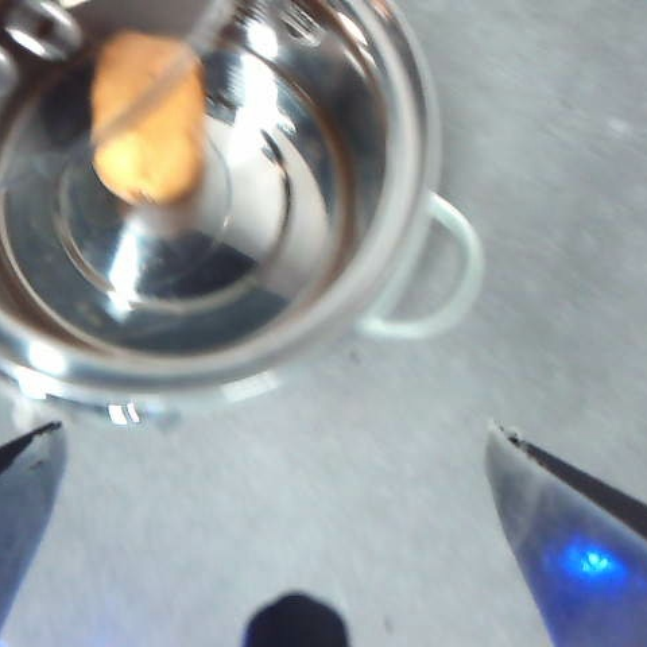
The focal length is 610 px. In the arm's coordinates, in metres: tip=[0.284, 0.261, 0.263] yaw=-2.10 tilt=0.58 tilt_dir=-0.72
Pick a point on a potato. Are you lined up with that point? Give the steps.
Potato: at (150, 115)
Going straight down, the gripper lands at: (234, 440)
Error right in the image ≈ -0.048 m
Error up in the image ≈ 0.144 m
Image right, in the arm's axes = (cos(yaw), sin(yaw)) = (cos(-2.10), sin(-2.10)) = (-0.505, -0.863)
Image up, in the arm's axes = (-sin(yaw), cos(yaw)) = (0.863, -0.505)
Move = error right · image right + error up · image up = -0.048 · (-0.505, -0.863) + 0.144 · (0.863, -0.505) = (0.149, -0.031) m
Goal = tip + move = (0.284, 0.261) + (0.149, -0.031) = (0.433, 0.230) m
Distance to move = √(0.149² + (-0.031)²) = 0.152 m
Lined up (within 0.02 m)? 0.152 ≥ 0.02, so no
